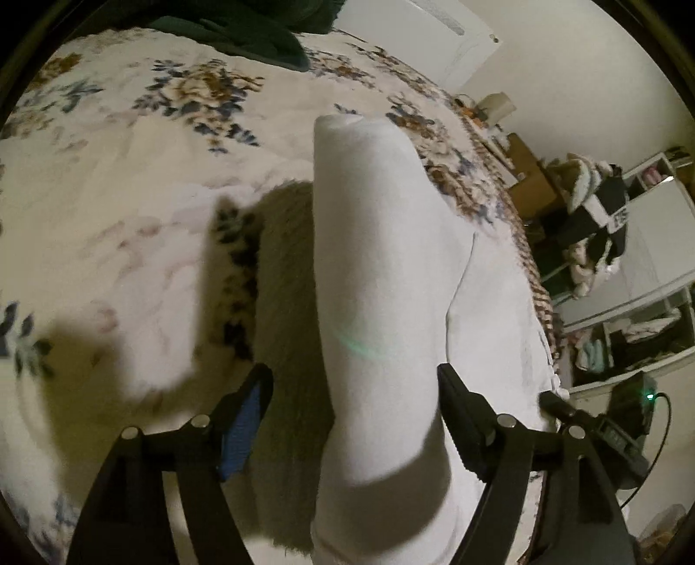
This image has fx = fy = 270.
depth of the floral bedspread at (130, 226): 13.9 centimetres
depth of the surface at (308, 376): 17.8 centimetres
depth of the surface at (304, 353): 18.3 centimetres
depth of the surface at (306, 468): 15.2 centimetres
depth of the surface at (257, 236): 19.9 centimetres
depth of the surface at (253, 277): 18.6 centimetres
